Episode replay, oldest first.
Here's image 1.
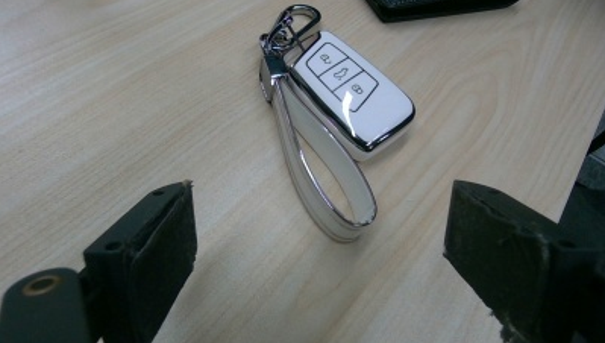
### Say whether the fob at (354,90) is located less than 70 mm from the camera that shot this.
no

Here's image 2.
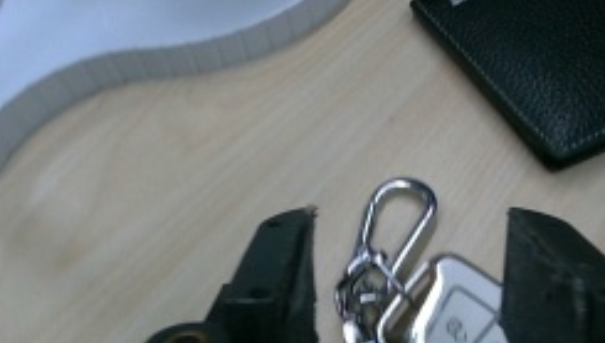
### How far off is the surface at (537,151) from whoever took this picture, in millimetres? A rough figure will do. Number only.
173

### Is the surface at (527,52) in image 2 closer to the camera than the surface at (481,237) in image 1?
no

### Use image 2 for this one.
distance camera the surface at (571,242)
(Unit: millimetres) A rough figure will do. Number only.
81

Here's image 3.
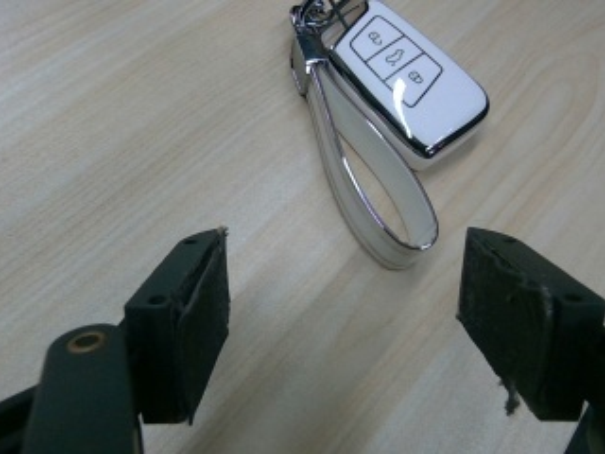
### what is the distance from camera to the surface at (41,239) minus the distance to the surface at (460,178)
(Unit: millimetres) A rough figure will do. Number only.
-22

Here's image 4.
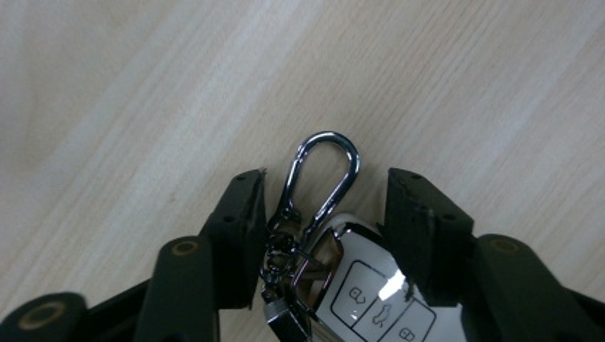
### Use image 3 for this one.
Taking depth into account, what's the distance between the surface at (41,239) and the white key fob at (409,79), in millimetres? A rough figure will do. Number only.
129

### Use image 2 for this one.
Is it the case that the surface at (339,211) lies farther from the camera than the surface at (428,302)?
yes

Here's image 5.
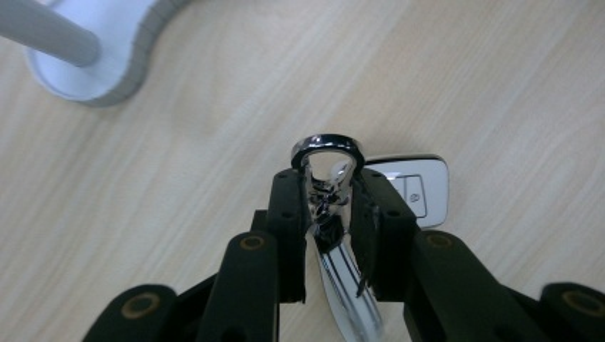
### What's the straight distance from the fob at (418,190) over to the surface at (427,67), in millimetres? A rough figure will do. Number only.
72

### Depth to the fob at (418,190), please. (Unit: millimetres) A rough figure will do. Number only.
164

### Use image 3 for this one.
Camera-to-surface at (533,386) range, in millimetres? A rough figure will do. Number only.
69

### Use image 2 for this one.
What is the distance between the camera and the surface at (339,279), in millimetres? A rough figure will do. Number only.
163

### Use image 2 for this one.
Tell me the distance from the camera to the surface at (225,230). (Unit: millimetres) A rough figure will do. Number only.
180

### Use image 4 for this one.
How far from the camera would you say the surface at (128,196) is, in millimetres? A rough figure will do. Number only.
111

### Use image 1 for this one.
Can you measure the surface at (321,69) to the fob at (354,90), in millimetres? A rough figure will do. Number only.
18

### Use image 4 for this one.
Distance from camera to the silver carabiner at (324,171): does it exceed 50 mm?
yes

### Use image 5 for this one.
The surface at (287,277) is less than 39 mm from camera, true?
no

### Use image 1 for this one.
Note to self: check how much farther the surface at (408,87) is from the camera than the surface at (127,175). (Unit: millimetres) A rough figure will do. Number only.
55

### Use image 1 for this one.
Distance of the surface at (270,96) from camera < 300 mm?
yes

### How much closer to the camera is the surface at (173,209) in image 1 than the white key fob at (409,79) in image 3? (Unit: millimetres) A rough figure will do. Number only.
63

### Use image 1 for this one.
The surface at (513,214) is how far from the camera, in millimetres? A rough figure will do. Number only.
71

